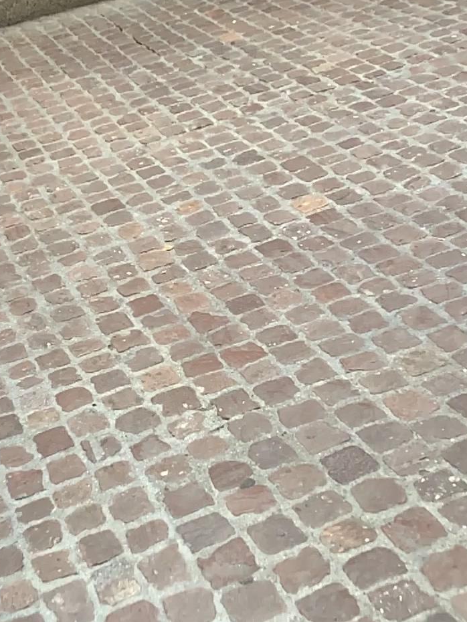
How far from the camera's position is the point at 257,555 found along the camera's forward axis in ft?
6.50

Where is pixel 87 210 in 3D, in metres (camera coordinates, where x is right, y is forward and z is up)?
(-0.49, 3.55, 0.34)

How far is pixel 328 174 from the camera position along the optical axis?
352 cm

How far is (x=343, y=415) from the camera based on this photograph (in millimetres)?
2335

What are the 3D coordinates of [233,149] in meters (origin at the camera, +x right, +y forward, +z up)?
(0.00, 3.85, 0.58)

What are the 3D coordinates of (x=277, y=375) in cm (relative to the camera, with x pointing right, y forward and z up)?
(10, 252, -15)

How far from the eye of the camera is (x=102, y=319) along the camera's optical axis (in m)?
2.87

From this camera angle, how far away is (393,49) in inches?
179

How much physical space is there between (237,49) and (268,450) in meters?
3.01

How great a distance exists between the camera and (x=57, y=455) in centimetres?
235

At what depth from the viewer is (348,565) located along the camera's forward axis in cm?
192

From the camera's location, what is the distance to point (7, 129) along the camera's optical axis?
14.2ft

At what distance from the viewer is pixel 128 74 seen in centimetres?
478
